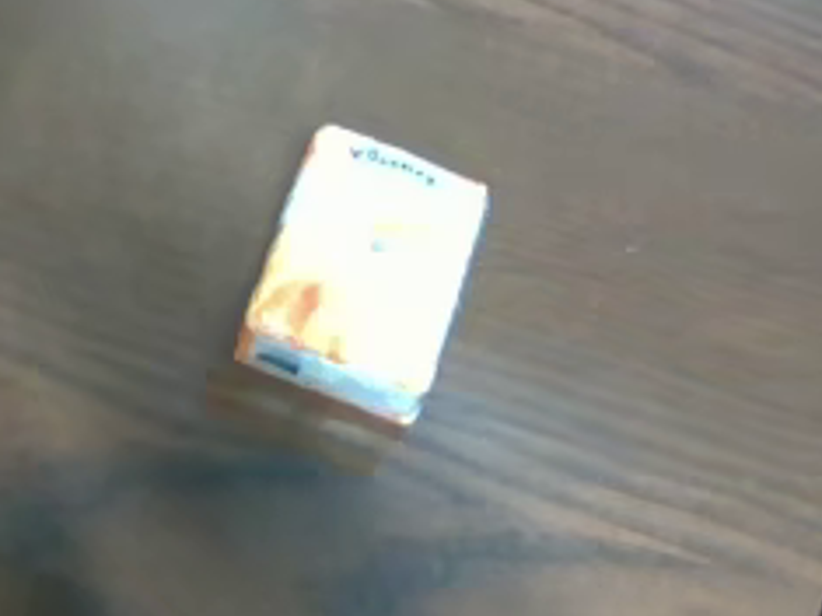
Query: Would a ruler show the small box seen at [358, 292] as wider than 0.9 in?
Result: Yes
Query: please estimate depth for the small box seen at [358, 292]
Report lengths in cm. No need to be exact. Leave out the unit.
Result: 31
